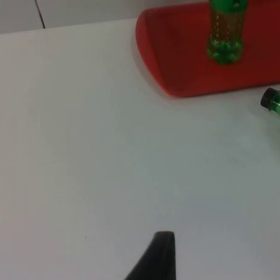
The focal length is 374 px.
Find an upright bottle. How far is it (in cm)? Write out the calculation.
Pixel: (225, 31)
Opposite edges: (209, 30), (241, 32)
Size in pixels = √((241 − 209)² + (32 − 30)²) = 32 px
True size ≈ 5.1 cm
Distance = focal length × true size ÷ size in pixels = 374 × 5.1 ÷ 32 = 59.6 cm
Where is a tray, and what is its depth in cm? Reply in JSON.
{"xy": [183, 80], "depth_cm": 60.8}
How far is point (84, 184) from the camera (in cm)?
48.0
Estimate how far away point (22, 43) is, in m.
0.67
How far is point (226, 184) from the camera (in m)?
0.48
